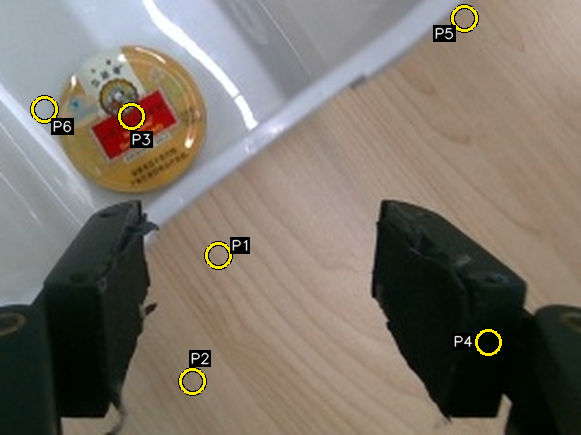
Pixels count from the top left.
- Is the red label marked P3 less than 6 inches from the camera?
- no
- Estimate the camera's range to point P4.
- approx. 2.9 inches
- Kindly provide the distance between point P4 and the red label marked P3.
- approx. 7.3 inches
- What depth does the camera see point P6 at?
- approx. 9.0 inches
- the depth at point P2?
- approx. 9.7 inches
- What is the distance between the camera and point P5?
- approx. 10.9 inches
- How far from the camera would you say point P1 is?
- approx. 9.8 inches
